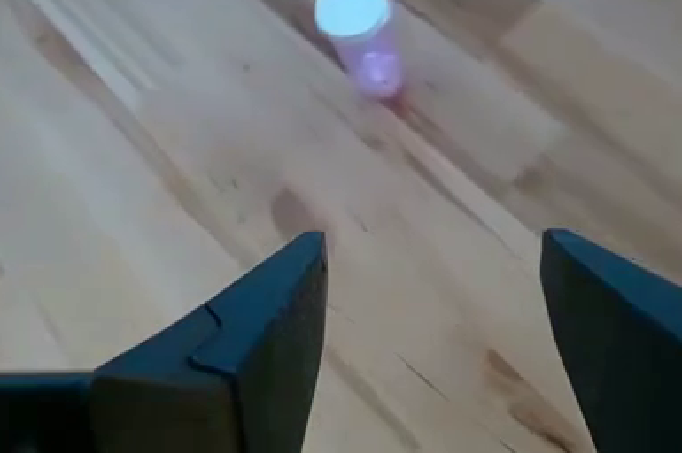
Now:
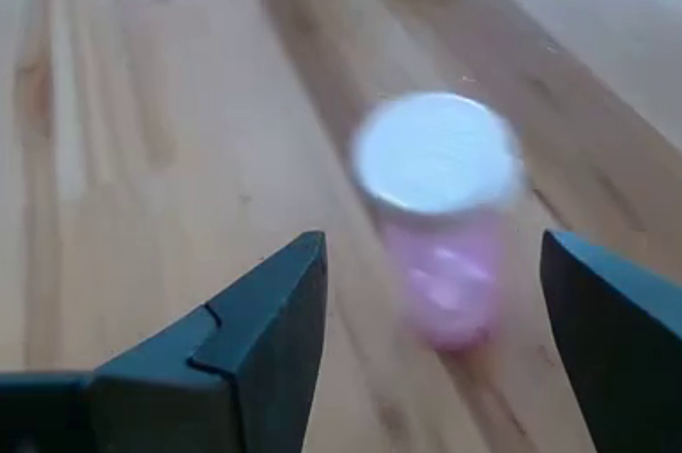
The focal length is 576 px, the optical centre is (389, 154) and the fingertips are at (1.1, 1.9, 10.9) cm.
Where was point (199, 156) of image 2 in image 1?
[202, 53]
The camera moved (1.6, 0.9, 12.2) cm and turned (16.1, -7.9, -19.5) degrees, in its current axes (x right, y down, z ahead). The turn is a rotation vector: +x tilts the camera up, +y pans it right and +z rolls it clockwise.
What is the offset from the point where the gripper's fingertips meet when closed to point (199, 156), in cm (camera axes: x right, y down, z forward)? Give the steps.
Same point in image 1: (202, 53)
Lens distortion: small
With the camera's turn undone = (202, 53) rotated by (-16.1, 7.9, 19.5) degrees = (304, 173)
Parallax in x = 304 - 199 = 105 px
Pixels from centre = 304 - 389 = -85 px
Depth = (focal length * move right - pixels from centre * move ahead) / parallax = (576 * 1.6 - (-85) * 12.2) / 105 = (921.6 - (-1037)) / 105 = 1958.6 / 105 = 18.7 cm
Right of the camera = (x - centre x) * depth / focal length = (199 - 389) * 18.7 / 576 = -6.2 cm
Down from the camera = (y - centre y) * depth / focal length = (156 - 154) * 18.7 / 576 = 0.1 cm
From the fingertips = (right, down, depth) - fingertips = (-6.2, 0.1, 18.7) - (1.1, 1.9, 10.9) = (-7.3, -1.8, 7.8) cm
If I closed now, would that point be between the fingertips? no
